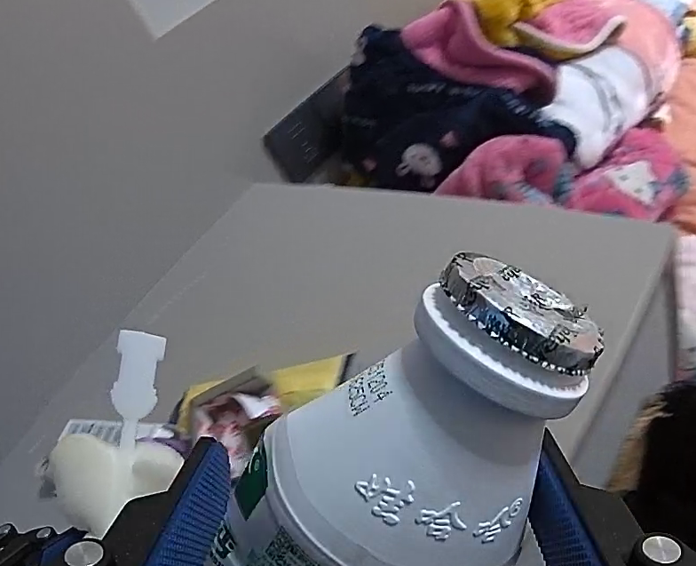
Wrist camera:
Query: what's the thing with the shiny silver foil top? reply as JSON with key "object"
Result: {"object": "bottle"}
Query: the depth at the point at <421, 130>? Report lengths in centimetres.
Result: Its depth is about 58.3 cm.
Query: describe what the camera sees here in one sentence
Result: A white bottle with a foil-covered cap sits between blue-padded gripper fingers, with a pale surface, some small items and a pile of colorful fabric behind it.
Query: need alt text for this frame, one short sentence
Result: A gripper holds a white foil-capped bottle near a pale tabletop.
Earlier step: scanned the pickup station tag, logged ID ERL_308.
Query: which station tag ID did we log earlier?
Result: ERL_308
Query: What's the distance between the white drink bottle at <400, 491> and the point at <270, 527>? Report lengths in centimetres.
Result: approx 2.8 cm
